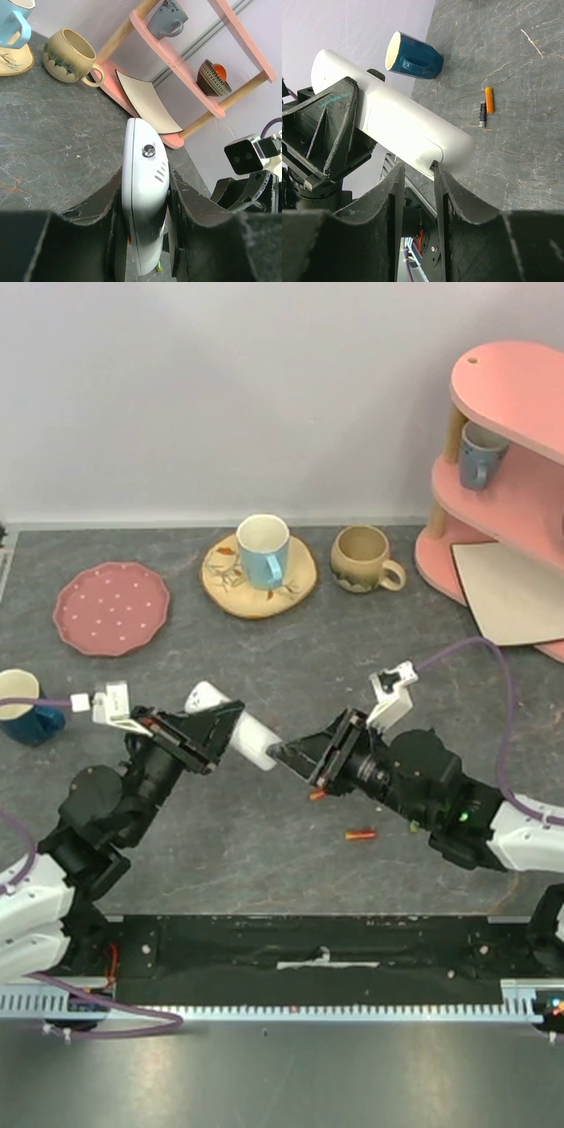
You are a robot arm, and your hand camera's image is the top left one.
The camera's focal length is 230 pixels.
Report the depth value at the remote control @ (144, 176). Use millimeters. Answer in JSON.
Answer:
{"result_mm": 89}
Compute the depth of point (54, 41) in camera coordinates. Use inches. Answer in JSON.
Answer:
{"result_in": 18.2}
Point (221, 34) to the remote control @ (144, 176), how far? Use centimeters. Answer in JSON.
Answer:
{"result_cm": 89.8}
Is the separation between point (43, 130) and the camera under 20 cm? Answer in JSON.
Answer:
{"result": false}
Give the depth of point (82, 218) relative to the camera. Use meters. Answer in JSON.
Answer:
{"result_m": 0.070}
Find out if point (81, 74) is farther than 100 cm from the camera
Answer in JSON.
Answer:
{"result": false}
